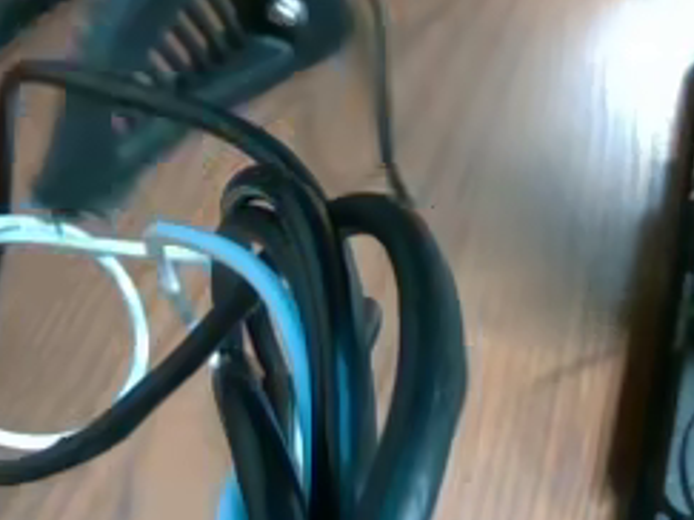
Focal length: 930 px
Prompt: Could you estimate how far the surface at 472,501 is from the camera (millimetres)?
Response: 389 millimetres

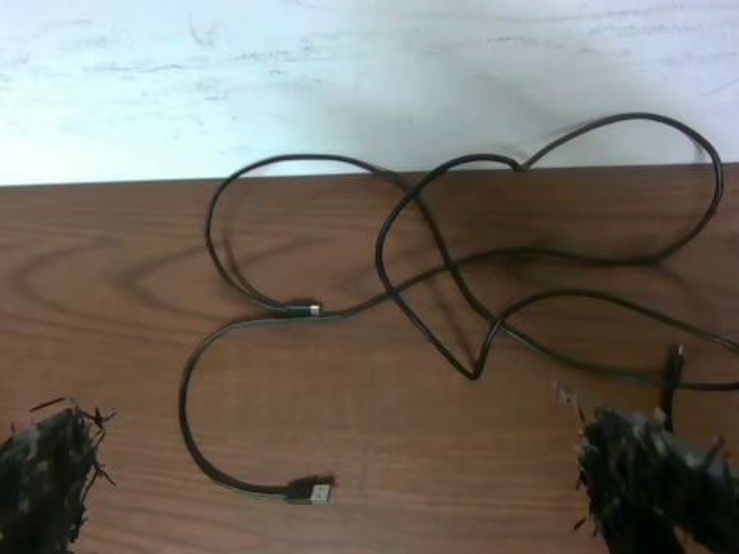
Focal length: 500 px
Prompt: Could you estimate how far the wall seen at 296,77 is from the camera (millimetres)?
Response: 347 millimetres

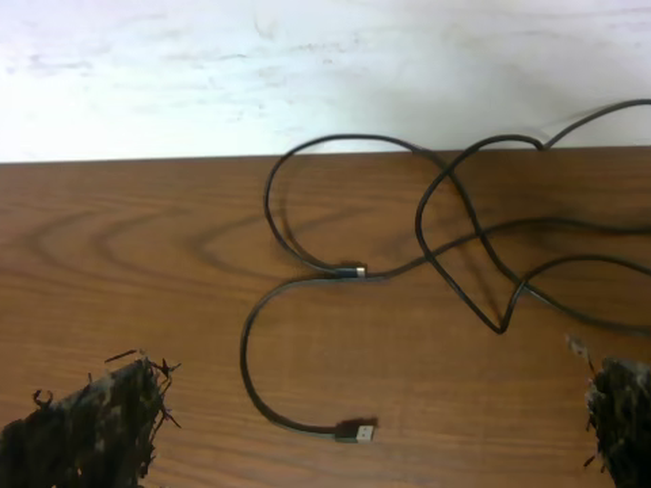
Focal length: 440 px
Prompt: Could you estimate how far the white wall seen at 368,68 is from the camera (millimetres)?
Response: 348 millimetres

